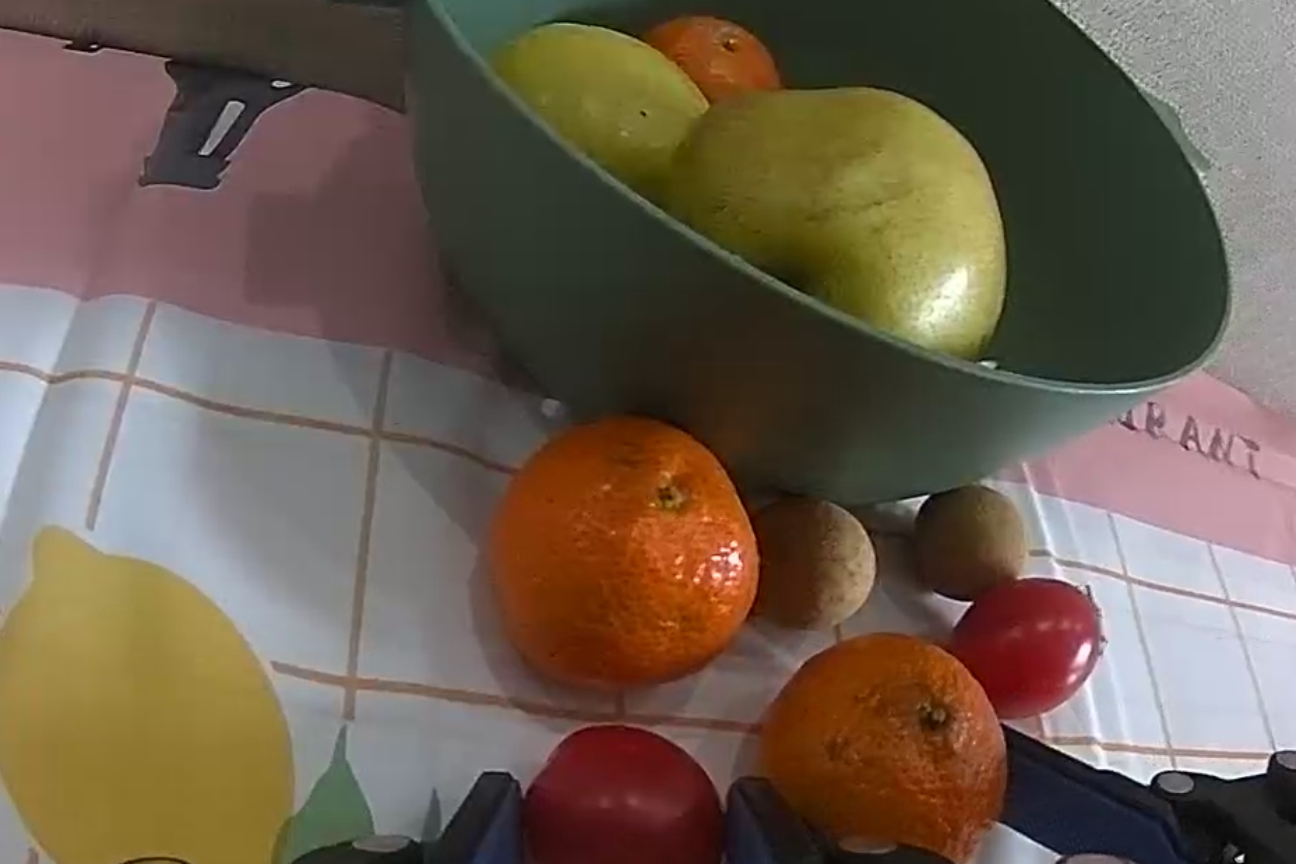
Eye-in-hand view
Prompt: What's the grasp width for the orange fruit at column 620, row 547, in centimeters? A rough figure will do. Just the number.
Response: 4

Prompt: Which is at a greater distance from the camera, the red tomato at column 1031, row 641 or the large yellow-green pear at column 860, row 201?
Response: red tomato

